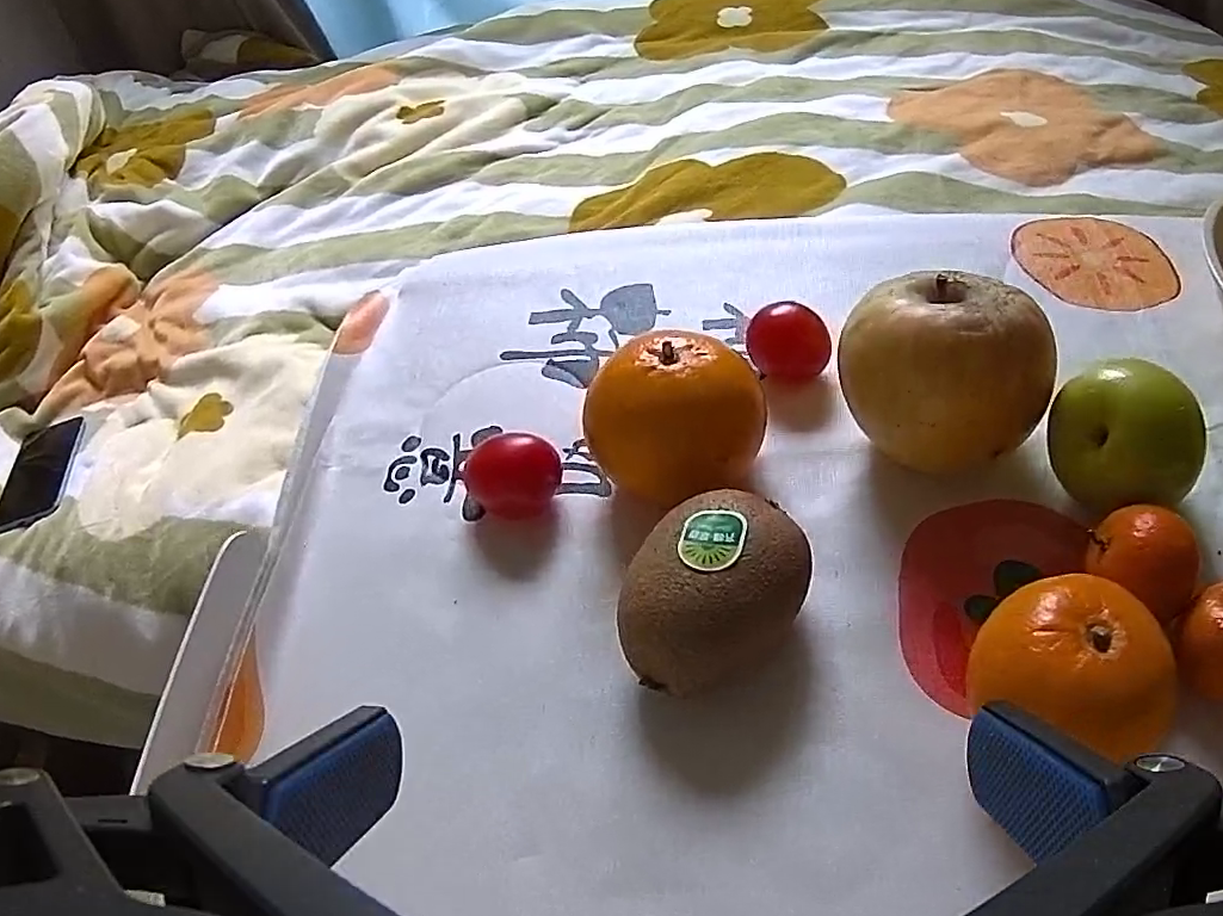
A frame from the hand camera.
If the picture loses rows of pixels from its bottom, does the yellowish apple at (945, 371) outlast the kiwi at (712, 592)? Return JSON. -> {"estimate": "yes"}
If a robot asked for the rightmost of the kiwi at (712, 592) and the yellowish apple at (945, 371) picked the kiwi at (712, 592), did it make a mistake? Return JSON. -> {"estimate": "yes"}
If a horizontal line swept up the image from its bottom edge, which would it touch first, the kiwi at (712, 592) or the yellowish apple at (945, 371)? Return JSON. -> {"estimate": "the kiwi"}
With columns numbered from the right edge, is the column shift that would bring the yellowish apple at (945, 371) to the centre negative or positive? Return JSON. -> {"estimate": "positive"}
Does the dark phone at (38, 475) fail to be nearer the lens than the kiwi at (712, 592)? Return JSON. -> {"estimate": "yes"}
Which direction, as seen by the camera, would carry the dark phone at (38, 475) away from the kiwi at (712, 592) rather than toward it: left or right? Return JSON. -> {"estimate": "left"}
